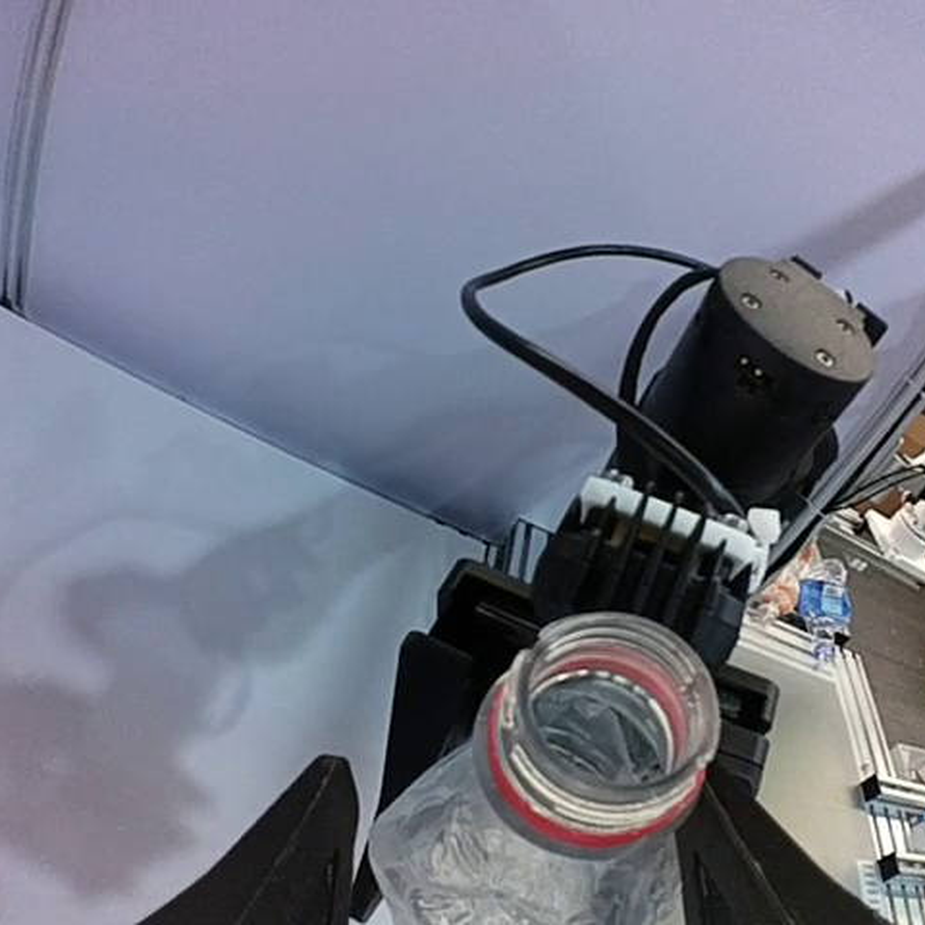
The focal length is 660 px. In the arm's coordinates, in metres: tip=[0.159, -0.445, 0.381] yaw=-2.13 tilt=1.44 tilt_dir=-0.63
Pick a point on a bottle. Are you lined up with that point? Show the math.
Bottle: at (546, 819)
Going straight down, the gripper lands at: (515, 793)
Offset right in the image ≈ -0.008 m (measured in the arm's xy plane; from this camera angle, the point appears right of the landing spot)
Offset up in the image ≈ -0.014 m
Image right, in the arm's axes = (cos(yaw), sin(yaw)) = (cos(-2.13), sin(-2.13)) = (-0.531, -0.848)
Image up, in the arm's axes = (-sin(yaw), cos(yaw)) = (0.848, -0.531)
Move = offset right · image right + offset up · image up = -0.008 · (-0.531, -0.848) + (-0.014) · (0.848, -0.531) = (-0.008, 0.014) m
New position = tip + move = (0.159, -0.445) + (-0.008, 0.014) = (0.151, -0.431) m
Distance to move = √((-0.008)² + 0.014²) = 0.016 m
Lined up (within 0.02 m)? 0.016 < 0.02, so yes
